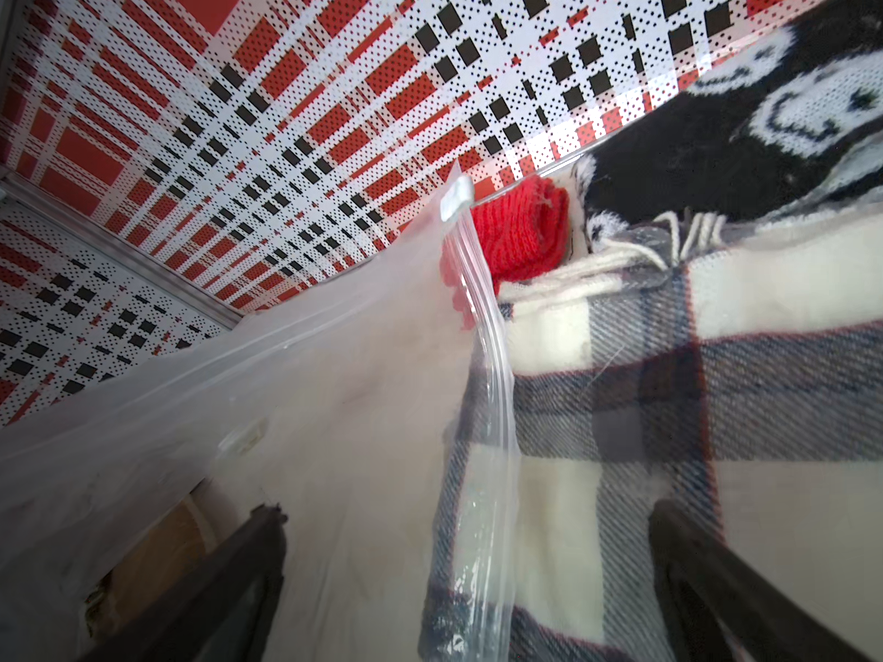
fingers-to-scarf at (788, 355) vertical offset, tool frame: Up by 14 mm.
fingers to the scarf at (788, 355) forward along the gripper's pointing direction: 63 mm.
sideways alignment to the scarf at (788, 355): Right by 126 mm.
